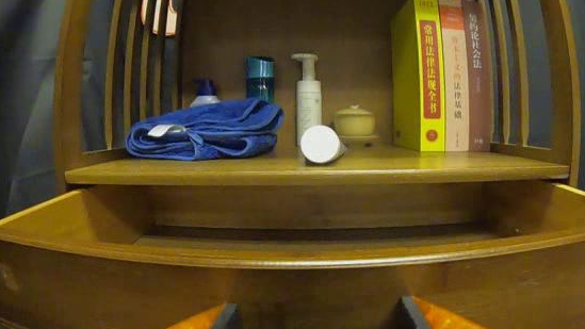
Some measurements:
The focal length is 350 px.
Figure out whether the white pump bottle at pixel (x=307, y=95) or the point at (x=416, y=142) is nearer the camera.
point at (x=416, y=142)
Note to self: check how much farther the teal bottle at pixel (x=260, y=78) is from the camera than the folded blue towel at pixel (x=205, y=130). I need it in centimetres. Leave out the unit.
21.3
Range to the small lidded jar at pixel (x=355, y=121), in centimetres? Leave out the unit.
62.7
I need to know if the countertop at pixel (x=396, y=167) is closer than 10 centimetres to the camera.
Nope.
distance from camera to the point at (x=431, y=132), in centimetres? Leave out the unit.
51.6
